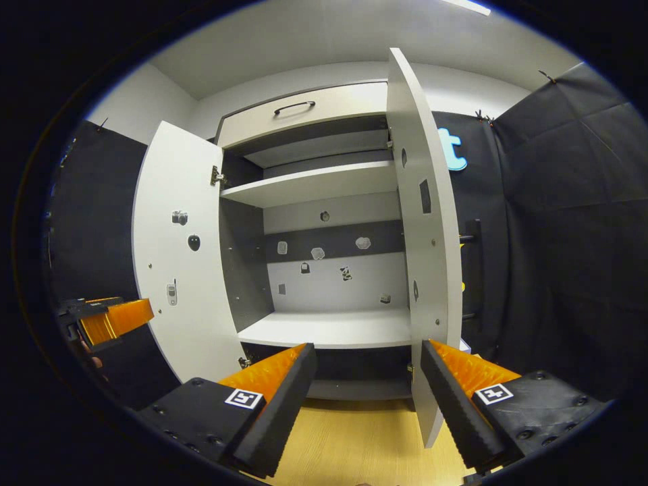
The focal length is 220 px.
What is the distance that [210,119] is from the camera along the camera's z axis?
0.365 m

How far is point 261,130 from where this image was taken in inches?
6.50

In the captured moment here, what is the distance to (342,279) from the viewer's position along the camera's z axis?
0.825 ft

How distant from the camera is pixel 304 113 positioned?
0.156 meters
